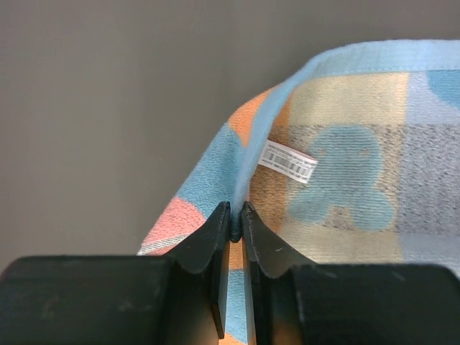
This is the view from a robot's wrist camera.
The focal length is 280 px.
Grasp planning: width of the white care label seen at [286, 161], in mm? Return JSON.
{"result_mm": 14}
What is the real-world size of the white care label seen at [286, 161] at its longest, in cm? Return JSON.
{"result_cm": 3.0}
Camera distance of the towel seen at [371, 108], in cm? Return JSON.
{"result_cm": 14.7}
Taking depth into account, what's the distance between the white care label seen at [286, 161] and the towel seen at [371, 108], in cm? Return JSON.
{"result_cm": 5.2}
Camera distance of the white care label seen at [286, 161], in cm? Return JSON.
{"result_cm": 15.4}
